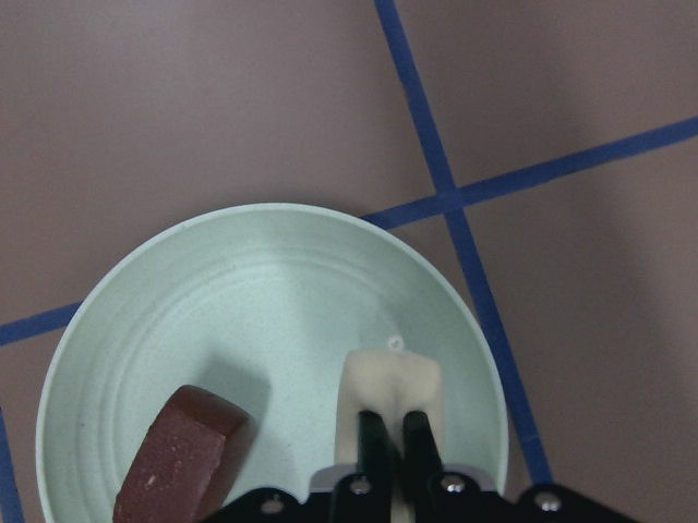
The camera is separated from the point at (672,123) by 25 cm.
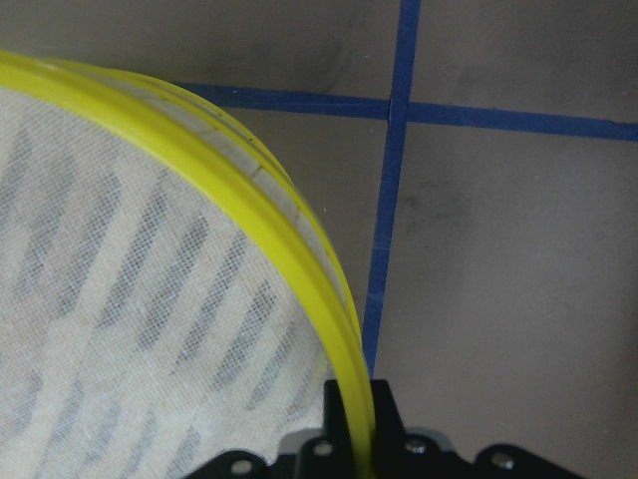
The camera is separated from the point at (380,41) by 23 cm.
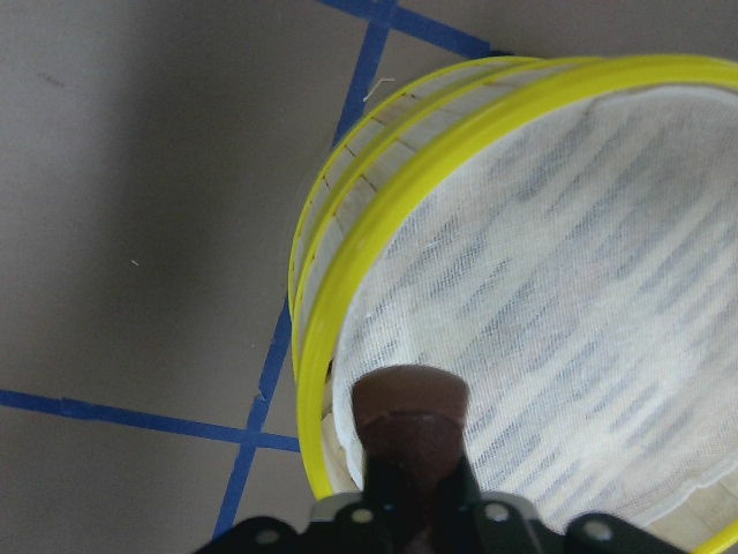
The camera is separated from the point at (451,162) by 15 cm.
